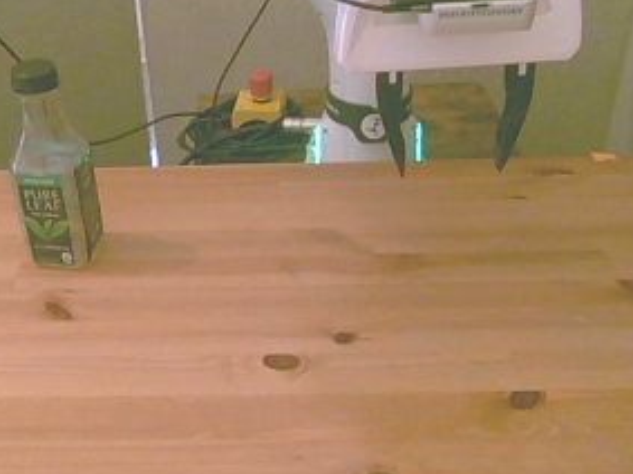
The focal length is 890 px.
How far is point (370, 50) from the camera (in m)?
0.714
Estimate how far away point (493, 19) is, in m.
0.703
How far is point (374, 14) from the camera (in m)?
0.703
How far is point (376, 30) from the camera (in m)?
0.706
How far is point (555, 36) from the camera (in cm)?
71.0
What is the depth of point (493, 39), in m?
0.710
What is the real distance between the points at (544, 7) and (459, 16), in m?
0.067
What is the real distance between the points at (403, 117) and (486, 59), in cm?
8.1
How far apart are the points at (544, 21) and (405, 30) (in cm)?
11.0
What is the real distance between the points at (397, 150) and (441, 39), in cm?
10.3
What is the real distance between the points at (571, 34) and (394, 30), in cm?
14.2
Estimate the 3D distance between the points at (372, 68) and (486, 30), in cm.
9.4
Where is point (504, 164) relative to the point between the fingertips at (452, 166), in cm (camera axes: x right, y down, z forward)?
4.2, -0.1, -1.2
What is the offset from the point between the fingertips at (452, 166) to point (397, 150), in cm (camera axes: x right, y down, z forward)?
-5.2, -1.2, -1.9
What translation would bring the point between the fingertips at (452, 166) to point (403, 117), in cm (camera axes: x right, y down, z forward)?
-4.9, -3.9, -3.2
